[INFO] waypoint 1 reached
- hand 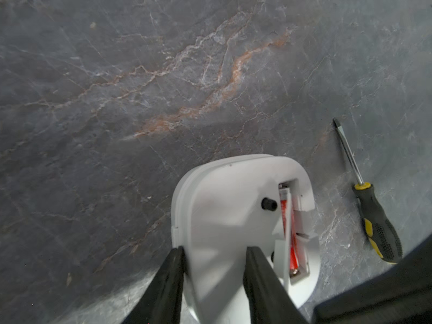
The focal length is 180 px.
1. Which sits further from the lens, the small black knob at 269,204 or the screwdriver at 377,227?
The screwdriver
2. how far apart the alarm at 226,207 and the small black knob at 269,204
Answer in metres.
0.027 m
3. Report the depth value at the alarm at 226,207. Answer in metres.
0.096 m
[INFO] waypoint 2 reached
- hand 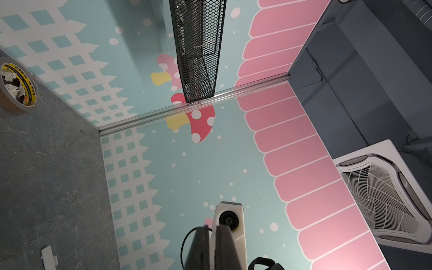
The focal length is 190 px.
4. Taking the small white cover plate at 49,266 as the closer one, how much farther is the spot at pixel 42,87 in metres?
0.129 m
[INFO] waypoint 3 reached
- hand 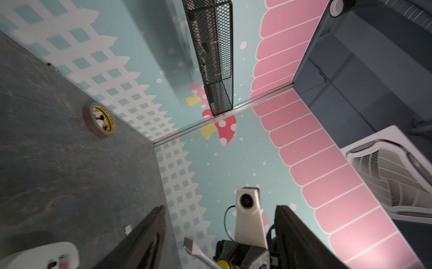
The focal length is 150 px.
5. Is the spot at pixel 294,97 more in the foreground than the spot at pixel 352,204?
No
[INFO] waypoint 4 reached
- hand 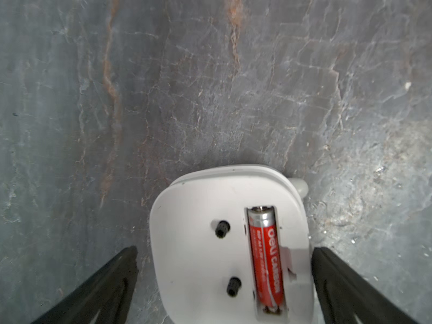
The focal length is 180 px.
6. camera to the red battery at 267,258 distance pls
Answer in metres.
0.094 m
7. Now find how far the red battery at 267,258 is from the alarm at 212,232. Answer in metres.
0.031 m
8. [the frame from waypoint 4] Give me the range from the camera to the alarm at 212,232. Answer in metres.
0.101 m
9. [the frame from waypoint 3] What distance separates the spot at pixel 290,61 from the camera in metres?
0.831 m
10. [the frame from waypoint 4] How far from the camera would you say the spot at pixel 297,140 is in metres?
0.117 m
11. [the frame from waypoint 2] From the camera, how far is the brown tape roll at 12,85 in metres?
0.347 m
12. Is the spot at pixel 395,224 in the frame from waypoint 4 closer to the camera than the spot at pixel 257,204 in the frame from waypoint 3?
Yes
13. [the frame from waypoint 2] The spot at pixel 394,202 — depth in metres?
1.767 m
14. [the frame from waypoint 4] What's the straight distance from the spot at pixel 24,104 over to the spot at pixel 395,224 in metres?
0.316 m
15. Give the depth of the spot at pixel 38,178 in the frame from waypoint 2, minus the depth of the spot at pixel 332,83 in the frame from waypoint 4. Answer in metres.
0.253 m
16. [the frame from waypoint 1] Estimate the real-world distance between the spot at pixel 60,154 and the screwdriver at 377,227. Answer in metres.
0.281 m
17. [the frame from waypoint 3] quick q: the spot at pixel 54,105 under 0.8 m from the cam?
Yes
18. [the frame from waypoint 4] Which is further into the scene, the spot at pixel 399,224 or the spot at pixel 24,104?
The spot at pixel 24,104
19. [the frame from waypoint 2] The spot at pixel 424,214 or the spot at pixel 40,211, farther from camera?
The spot at pixel 424,214
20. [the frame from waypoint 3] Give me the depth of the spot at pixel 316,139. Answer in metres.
0.841 m
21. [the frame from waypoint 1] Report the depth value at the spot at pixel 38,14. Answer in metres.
0.092 m
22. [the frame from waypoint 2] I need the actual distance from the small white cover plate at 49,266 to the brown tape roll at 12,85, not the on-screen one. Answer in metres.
0.322 m
